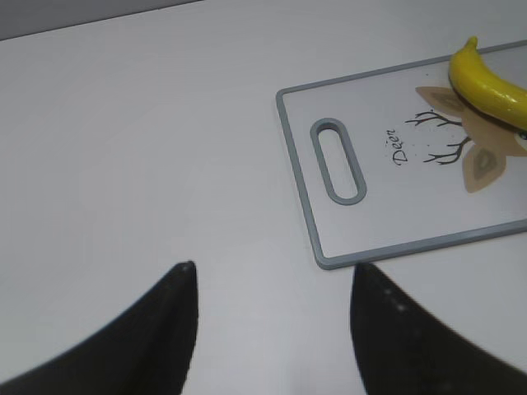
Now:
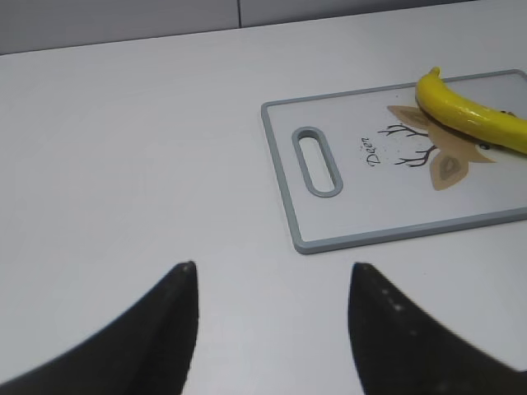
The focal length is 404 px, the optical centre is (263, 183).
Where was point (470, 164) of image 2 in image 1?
[508, 158]
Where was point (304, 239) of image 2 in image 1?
[325, 255]
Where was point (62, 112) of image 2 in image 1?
[69, 109]
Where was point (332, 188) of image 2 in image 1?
[355, 194]
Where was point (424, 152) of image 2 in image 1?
[457, 146]
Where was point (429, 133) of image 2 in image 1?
[463, 121]
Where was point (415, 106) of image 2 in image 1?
[448, 87]
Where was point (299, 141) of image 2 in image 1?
[318, 136]
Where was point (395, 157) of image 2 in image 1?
[424, 153]
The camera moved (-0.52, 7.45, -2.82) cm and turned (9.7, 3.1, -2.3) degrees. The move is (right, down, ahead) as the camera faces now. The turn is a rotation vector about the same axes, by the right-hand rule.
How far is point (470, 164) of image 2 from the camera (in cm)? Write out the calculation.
Same point in image 1: (508, 158)
Lens distortion: small
Corrected for the turn = (508, 158) rotated by (-9.7, -3.1, 2.3) degrees = (480, 236)
Shift in y = 236 - 164 = 72 px
Pixels from centre = 236 - 183 = 53 px
Depth = (focal length * move down - pixels from centre * move ahead) / shift = (404 * 7.45 - 53 * (-2.82)) / 72 = (3009.8 - (-149.46)) / 72 = 3159.26 / 72 = 43.9 cm
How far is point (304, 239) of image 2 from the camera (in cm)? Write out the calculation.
Same point in image 1: (325, 255)
Lens distortion: small
Corrected for the turn = (325, 255) rotated by (-9.7, -3.1, 2.3) degrees = (301, 330)
Shift in y = 330 - 239 = 91 px
Pixels from centre = 330 - 183 = 147 px
Depth = (focal length * move down - pixels from centre * move ahead) / shift = (404 * 7.45 - 147 * (-2.82)) / 91 = (3009.8 - (-414.54)) / 91 = 3424.34 / 91 = 37.6 cm
